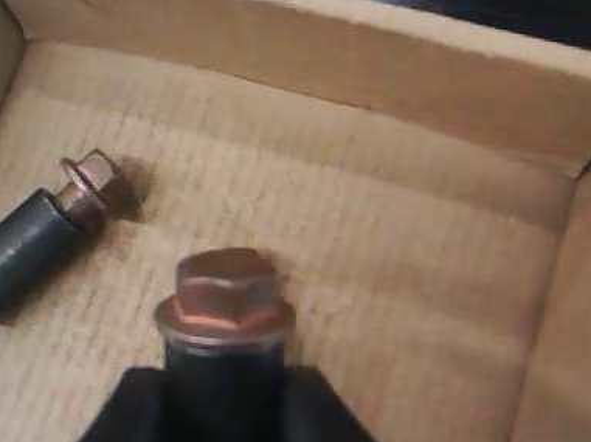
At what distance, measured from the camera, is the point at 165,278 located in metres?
0.190

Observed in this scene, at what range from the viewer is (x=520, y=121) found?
0.172 metres

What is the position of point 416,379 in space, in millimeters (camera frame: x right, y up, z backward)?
(28, -37, -182)

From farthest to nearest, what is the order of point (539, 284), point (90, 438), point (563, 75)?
point (539, 284) > point (563, 75) > point (90, 438)

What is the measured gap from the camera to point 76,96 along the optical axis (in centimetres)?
20.2

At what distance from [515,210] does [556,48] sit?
0.045m

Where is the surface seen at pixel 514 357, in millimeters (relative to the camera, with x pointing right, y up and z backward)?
(50, -31, -181)

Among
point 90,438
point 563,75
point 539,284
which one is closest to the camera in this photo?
point 90,438

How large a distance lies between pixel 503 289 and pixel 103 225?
0.100 meters

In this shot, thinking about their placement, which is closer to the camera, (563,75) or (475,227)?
(563,75)

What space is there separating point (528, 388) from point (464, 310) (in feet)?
0.071

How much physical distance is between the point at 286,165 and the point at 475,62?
0.182 feet

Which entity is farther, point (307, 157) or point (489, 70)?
point (307, 157)

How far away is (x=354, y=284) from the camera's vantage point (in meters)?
0.188

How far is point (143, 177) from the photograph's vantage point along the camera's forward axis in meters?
0.196

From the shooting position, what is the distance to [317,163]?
0.194m

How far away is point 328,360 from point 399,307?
0.021 m

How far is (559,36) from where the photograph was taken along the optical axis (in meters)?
0.202

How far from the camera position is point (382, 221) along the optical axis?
0.191 meters

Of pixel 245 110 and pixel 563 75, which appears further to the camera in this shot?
pixel 245 110

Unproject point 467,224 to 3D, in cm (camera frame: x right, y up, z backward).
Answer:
(4.1, -0.1, -18.9)

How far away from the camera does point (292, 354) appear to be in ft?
0.606

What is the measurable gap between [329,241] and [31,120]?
8.7 centimetres
